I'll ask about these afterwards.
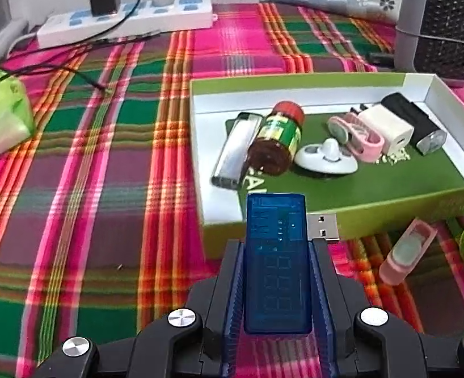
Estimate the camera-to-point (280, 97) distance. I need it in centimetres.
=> 29.7 centimetres.
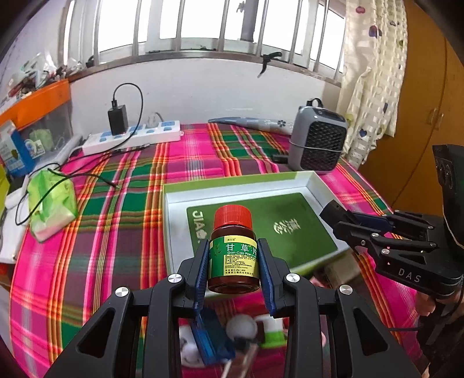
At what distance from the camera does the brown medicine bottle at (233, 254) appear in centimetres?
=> 9.9 centimetres.
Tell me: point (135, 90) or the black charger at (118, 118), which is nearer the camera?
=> The black charger at (118, 118).
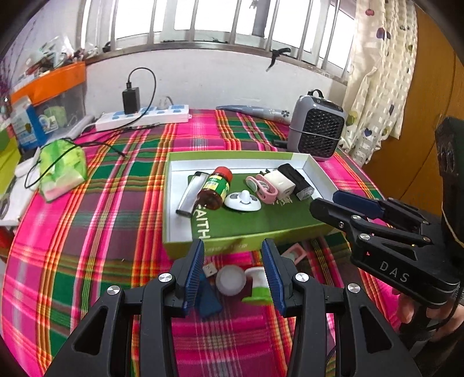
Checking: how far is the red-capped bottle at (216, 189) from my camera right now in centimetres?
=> 20.5 centimetres.
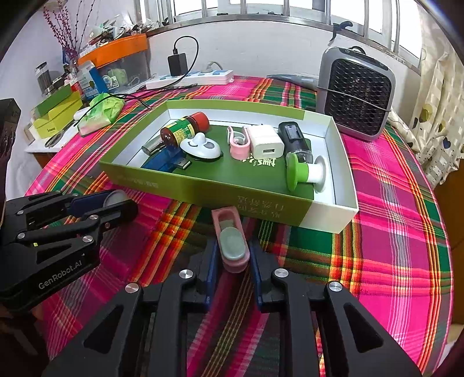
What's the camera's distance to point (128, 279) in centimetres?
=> 11.1 centimetres.
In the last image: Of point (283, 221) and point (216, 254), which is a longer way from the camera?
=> Point (283, 221).
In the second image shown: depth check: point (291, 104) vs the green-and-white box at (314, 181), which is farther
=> Point (291, 104).
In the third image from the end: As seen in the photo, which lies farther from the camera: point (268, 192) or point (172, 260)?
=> Point (268, 192).
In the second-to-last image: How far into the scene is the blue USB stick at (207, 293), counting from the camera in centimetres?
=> 13.9 centimetres.
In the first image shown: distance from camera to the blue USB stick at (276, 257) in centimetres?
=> 11.4 centimetres.
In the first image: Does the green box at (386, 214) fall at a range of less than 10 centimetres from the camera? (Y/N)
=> N.
